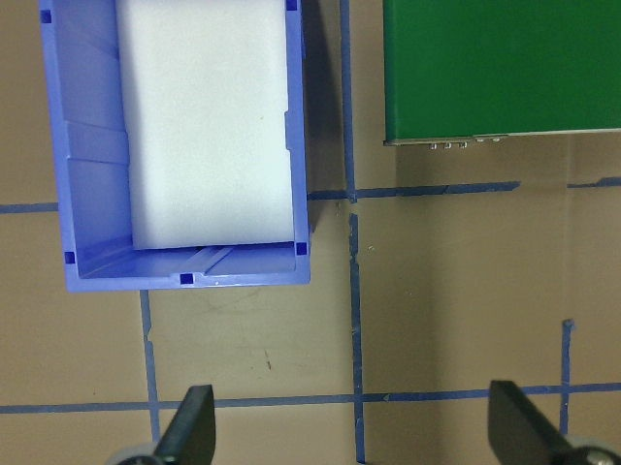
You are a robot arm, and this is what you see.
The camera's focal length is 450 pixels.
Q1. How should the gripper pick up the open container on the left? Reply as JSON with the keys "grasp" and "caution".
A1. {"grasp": "close the jaws on one of its upright side walls", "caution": "keep it level so the white sheet inside does not slide"}

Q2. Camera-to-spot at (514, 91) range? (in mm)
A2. The depth is 408 mm.

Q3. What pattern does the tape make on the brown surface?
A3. The blue tape forms a rough grid of crossing lines.

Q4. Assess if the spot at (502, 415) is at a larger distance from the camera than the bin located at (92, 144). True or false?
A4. false

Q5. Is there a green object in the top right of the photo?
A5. Yes, part of a green object is visible in the top right corner.

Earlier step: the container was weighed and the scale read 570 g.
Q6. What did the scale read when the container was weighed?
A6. 570 g

